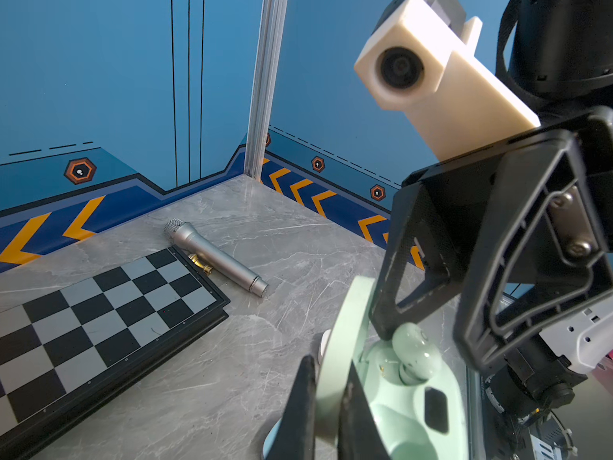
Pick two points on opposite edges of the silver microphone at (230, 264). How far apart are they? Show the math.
True size ≈ 23.0 cm
Edge pixels: (166, 223), (266, 287)
Size in pixels = √((266 − 166)² + (287 − 223)²) = 119 px
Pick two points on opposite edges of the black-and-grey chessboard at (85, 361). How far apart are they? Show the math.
True size ≈ 15.7 cm
Edge pixels: (58, 290), (102, 404)
Size in pixels = √((102 − 58)² + (404 − 290)²) = 122 px
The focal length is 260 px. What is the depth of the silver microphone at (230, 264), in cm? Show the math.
Depth = focal length × true size ÷ size in pixels = 260 × 23.0 ÷ 119 = 50.3 cm
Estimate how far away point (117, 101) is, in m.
0.465
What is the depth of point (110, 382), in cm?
30.6
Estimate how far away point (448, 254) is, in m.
0.156
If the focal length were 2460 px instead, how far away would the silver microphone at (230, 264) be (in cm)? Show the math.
Depth = focal length × true size ÷ size in pixels = 2460 × 23.0 ÷ 119 = 475.5 cm
